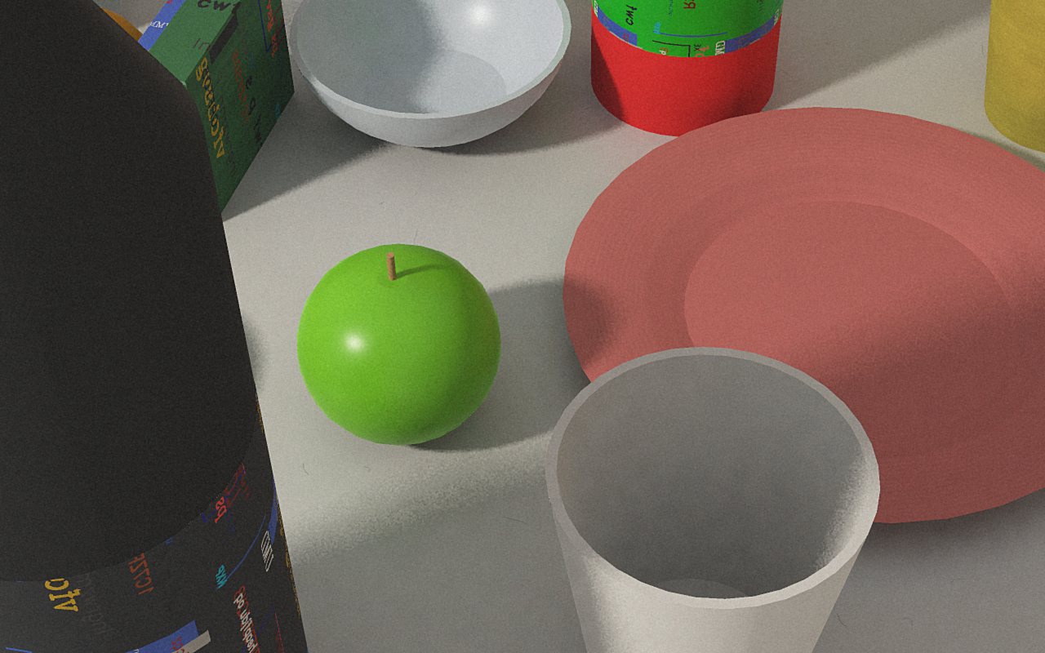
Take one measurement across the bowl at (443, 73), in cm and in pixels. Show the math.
Physical size ≈ 9.8 cm
Opposite edges: (301, 73), (556, 73)
Apparent size = 556 - 301 = 255 px
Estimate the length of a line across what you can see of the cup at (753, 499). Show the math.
Physical size ≈ 8.5 cm
Opposite edges: (549, 499), (878, 499)
Apparent size = 878 - 549 = 329 px
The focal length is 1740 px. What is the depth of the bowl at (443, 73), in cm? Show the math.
Depth = focal length × physical size / apparent size = 1740 × 9.8 / 255 = 66.9 cm
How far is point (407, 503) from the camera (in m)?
0.572
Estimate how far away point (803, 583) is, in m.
0.435
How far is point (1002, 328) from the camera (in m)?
0.616
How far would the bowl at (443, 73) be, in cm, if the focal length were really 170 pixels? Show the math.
Depth = focal length × physical size / apparent size = 170 × 9.8 / 255 = 6.5 cm
